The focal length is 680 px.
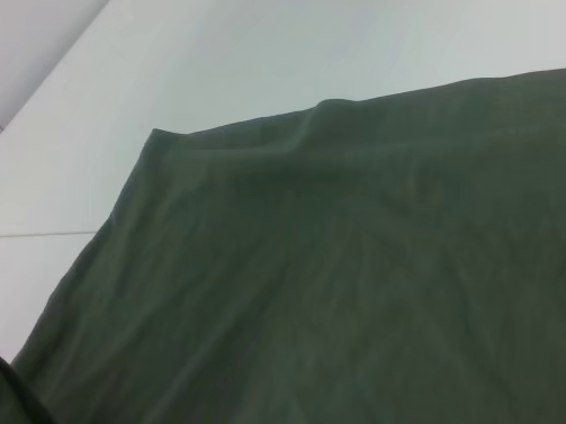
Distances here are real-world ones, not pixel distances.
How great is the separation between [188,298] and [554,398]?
0.847ft

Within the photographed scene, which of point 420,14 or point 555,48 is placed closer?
point 555,48

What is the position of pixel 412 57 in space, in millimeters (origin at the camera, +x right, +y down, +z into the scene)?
(104, -124, 551)

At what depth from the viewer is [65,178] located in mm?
736

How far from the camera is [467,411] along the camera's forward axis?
0.32 meters

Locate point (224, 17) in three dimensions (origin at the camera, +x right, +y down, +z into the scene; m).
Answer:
(-0.071, -0.236, 0.827)

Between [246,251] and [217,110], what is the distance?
224 mm

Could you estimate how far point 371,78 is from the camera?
1.837 feet

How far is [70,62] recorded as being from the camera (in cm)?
102.2

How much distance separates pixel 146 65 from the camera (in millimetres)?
850

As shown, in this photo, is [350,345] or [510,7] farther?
[510,7]

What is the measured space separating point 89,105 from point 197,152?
294 mm

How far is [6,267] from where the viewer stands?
0.66 m

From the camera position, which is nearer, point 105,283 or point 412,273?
point 412,273

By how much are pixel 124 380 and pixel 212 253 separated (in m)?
0.11

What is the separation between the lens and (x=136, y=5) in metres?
1.05

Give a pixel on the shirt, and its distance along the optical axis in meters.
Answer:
(366, 305), 0.390 meters

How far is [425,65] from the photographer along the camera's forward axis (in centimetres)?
53.3
